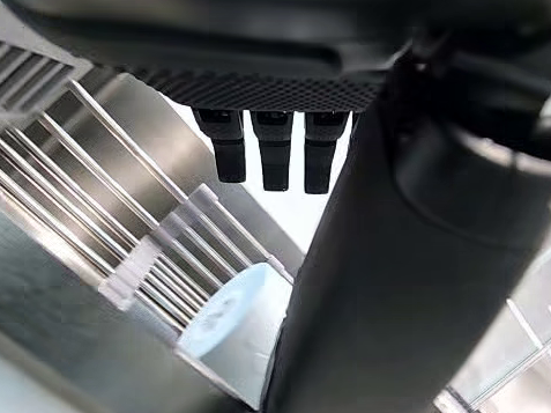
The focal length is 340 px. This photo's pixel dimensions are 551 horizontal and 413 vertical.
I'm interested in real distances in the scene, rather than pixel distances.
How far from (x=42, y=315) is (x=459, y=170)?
104 mm

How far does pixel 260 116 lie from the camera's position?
5.27 inches

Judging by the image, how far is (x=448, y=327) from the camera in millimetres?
59

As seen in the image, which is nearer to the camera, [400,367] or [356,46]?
[356,46]

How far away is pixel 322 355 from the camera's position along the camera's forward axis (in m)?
0.071

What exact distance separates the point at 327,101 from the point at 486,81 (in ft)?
0.114

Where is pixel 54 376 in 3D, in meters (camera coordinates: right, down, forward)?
(-0.052, 0.040, 0.085)

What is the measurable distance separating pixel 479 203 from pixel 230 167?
0.434ft

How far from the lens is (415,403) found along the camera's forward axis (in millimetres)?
73

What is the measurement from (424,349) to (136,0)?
0.234 feet

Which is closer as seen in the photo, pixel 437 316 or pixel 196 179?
pixel 437 316

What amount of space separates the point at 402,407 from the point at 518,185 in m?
0.057

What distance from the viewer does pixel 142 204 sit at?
0.426 m

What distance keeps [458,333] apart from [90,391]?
3.44 inches

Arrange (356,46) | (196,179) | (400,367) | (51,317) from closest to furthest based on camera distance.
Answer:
(356,46), (400,367), (51,317), (196,179)

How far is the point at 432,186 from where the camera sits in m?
0.046

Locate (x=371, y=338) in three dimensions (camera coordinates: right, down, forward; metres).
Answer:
(0.018, 0.025, 0.064)

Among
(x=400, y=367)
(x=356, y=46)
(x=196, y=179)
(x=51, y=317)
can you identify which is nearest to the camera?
(x=356, y=46)

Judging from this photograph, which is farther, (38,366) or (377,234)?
(38,366)

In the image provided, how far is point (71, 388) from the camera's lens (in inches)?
3.38

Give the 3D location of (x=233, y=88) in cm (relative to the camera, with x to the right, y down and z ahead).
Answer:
(-0.9, -2.6, 7.7)

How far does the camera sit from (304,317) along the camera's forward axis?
0.072 metres

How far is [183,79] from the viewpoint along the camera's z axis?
7.3 centimetres
